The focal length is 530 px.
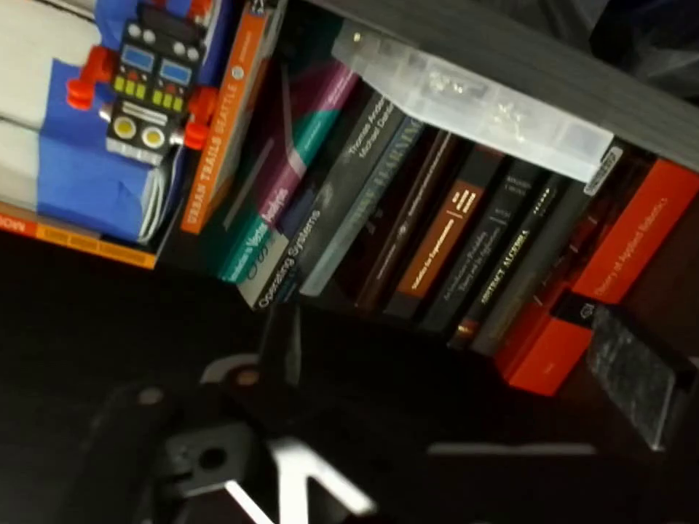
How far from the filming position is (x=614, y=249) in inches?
17.62

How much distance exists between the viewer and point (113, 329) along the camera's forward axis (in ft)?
1.616

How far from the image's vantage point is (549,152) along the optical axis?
0.236 metres

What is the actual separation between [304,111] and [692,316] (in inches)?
13.20

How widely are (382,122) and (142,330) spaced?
299 millimetres

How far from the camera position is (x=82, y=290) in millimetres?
516

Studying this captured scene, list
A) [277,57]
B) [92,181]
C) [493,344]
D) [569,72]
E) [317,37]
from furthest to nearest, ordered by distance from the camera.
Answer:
[493,344], [277,57], [317,37], [92,181], [569,72]

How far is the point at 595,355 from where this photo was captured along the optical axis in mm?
158

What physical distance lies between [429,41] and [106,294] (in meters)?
0.426

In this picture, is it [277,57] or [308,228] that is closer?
[308,228]

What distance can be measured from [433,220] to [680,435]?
39.1 cm

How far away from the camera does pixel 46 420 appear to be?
389mm

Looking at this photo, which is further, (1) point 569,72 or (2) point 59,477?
(2) point 59,477

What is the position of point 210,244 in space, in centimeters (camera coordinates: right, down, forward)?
(-12.5, -1.5, 47.6)

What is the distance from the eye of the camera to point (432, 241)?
0.482m

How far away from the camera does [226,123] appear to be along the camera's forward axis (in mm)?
356

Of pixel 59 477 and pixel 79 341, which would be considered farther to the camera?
pixel 79 341

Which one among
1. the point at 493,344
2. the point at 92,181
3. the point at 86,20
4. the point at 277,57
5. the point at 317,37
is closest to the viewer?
the point at 86,20

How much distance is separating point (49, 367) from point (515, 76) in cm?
40.3

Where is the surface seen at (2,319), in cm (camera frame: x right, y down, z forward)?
(-29.1, 4.8, 44.6)

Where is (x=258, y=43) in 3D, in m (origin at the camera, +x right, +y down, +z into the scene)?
(-0.058, -0.141, 0.343)

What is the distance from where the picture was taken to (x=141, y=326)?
51.2cm

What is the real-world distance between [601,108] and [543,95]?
2.8cm
